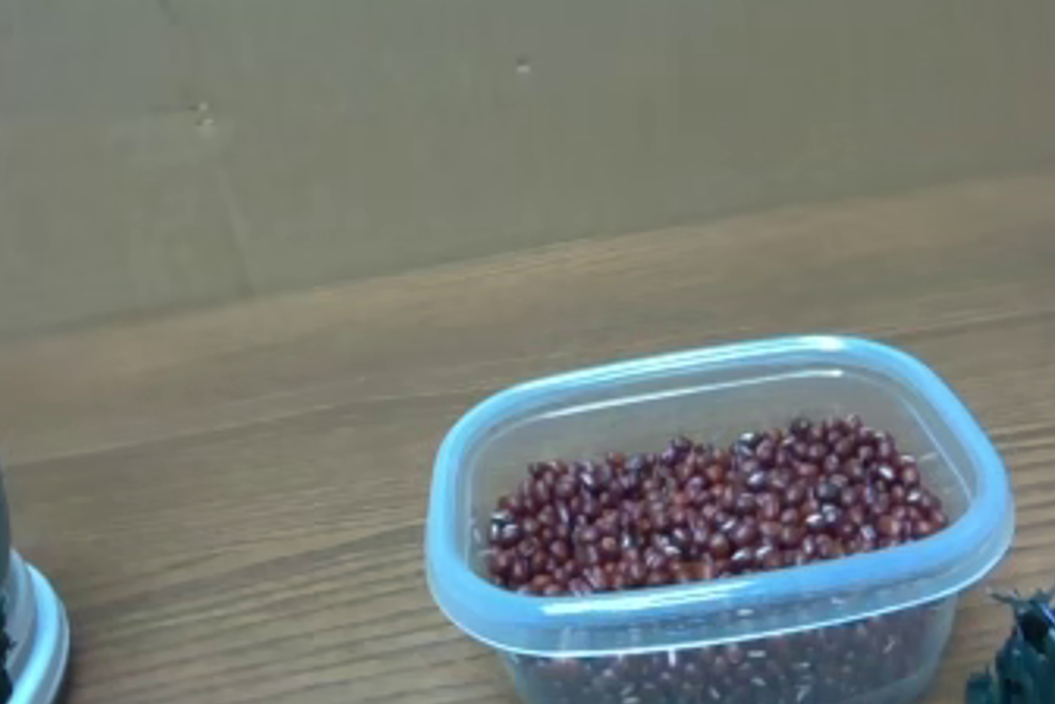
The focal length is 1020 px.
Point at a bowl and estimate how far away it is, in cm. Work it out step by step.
Pixel: (761, 655)
Edge pixels: (432, 587), (1014, 504)
Span in pixels = sqrt((1014 - 432)**2 + (587 - 504)**2) = 588 px
Actual span ~ 15.3 cm
Depth = focal length * actual span / span in pixels = 1020 * 15.3 / 588 = 26.5 cm
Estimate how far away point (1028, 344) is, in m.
0.45
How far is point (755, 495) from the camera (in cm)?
31.8
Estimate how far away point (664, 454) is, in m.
0.35
